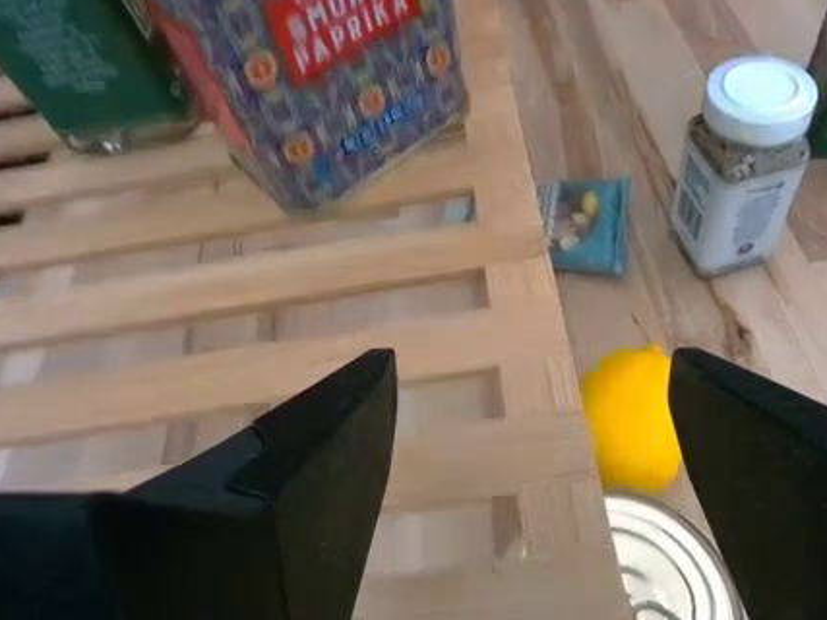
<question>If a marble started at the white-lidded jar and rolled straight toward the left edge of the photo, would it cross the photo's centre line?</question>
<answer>yes</answer>
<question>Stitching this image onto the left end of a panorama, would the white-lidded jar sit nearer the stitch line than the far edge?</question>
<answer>yes</answer>
